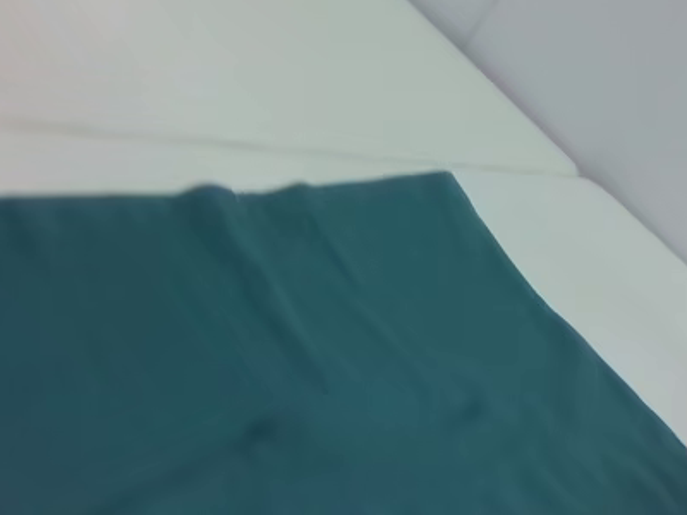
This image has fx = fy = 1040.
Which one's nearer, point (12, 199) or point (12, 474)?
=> point (12, 474)
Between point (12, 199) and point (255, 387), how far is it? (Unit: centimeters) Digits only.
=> 12.8
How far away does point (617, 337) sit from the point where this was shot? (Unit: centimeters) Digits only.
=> 71.1
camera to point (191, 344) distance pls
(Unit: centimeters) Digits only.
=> 42.8
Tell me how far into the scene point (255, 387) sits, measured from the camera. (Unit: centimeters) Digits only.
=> 42.9
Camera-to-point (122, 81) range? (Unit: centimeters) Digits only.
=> 57.9
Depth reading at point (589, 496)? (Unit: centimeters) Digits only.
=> 51.2
